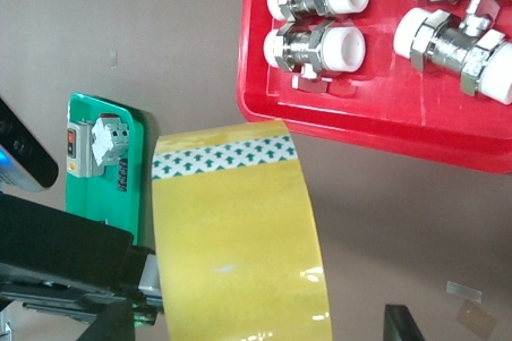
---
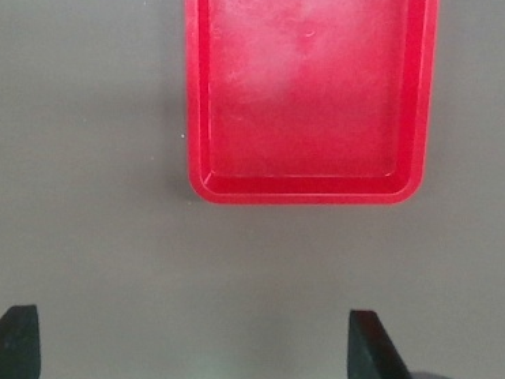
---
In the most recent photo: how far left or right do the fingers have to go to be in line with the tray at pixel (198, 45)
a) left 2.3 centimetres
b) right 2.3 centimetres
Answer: a) left 2.3 centimetres
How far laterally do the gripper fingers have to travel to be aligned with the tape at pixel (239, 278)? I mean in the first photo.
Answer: Left 0.7 centimetres
